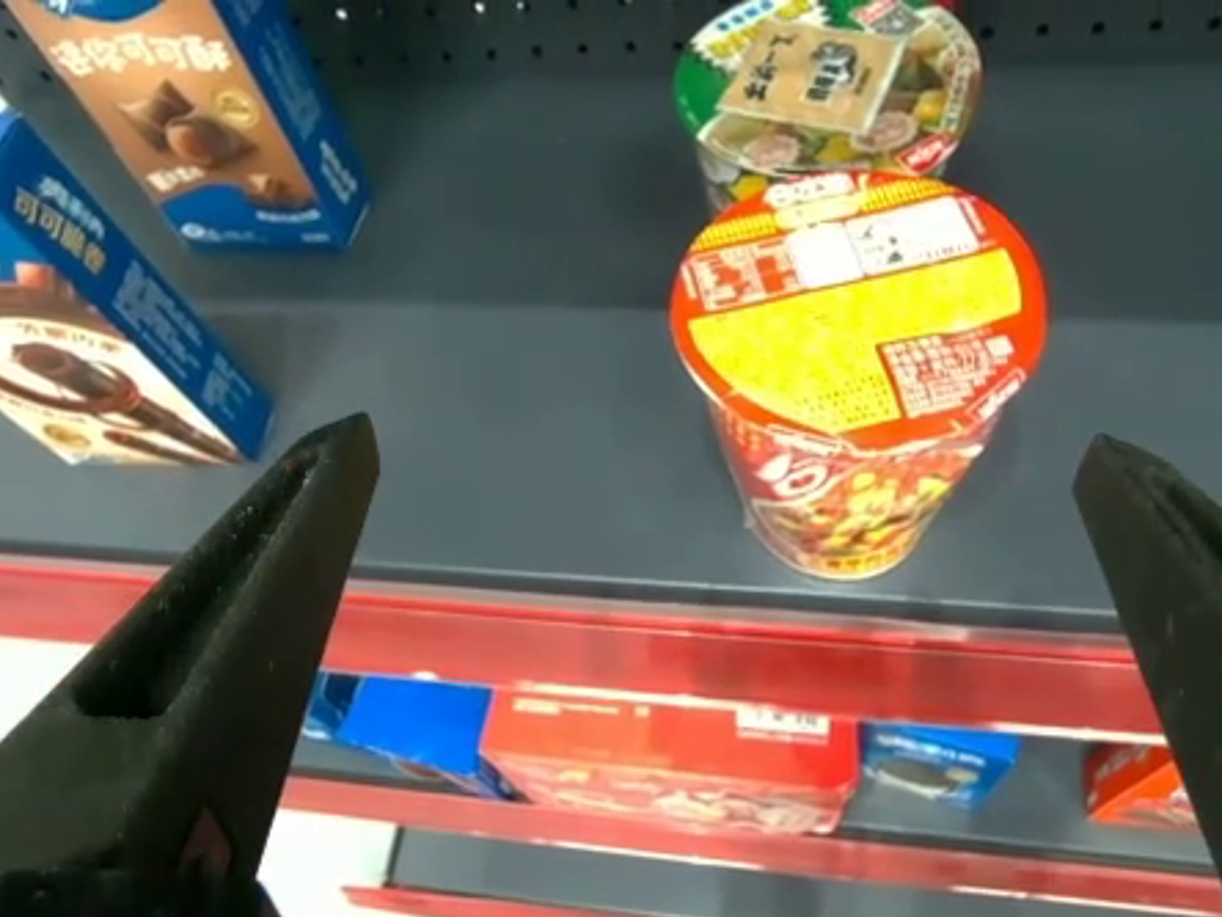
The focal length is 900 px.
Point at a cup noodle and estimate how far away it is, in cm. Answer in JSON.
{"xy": [860, 290], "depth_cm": 23.0}
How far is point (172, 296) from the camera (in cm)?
30.8
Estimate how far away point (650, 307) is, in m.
0.382
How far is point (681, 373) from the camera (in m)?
0.362
